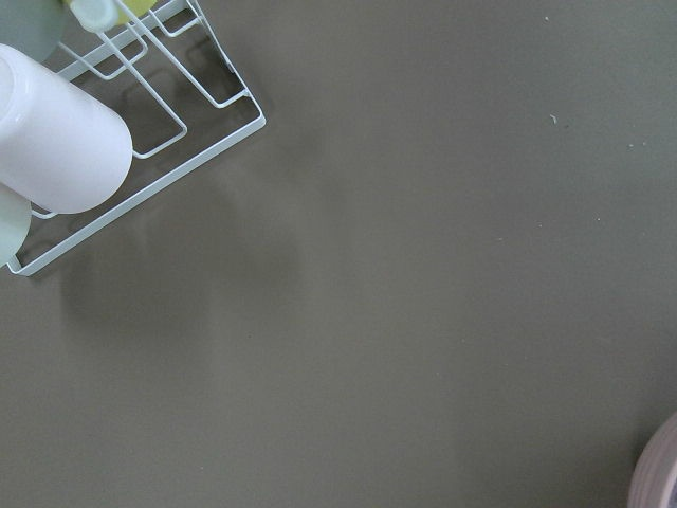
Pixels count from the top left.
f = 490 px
Quick one: depth of pixel x=15, y=56? -> 239 millimetres
By how much does the camera's distance to pixel x=485, y=65 exceed its distance to pixel x=646, y=479? -> 113 millimetres
What is the depth value of pixel x=348, y=178? -> 382 millimetres
What's the depth to pixel x=102, y=330? -> 373 millimetres
Tell me how far it is between pixel x=451, y=213 and pixel x=158, y=152. -> 236 millimetres
Estimate how far pixel x=15, y=56 lies from pixel x=102, y=330 in the physical scene. -> 205 millimetres
Distance of pixel x=158, y=152 from the lens? -> 394 millimetres
Pixel x=451, y=213 closer than 200 millimetres to the lens? -> no
